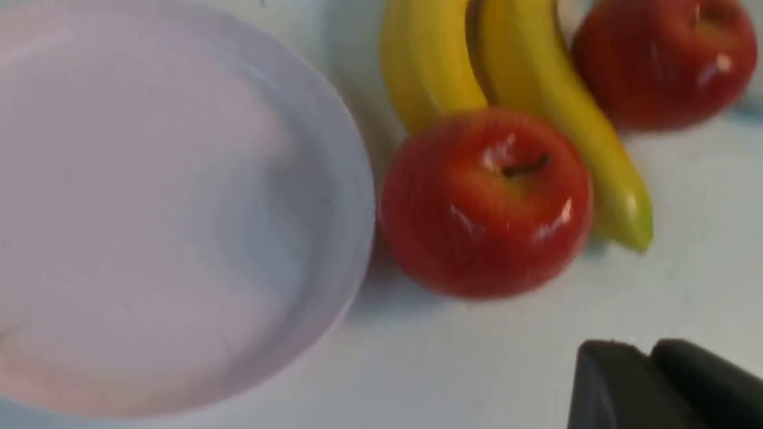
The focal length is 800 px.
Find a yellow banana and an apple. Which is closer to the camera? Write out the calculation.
Yellow banana: pixel (530, 73), depth ≈ 35.6 cm
Apple: pixel (487, 198), depth ≈ 27.4 cm
Compare the depths: 27.4 < 35.6
Closer to the camera: apple
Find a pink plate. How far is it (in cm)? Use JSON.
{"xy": [147, 220], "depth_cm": 31.0}
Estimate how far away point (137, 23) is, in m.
0.339
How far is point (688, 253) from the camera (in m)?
0.384
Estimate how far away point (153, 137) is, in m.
0.326
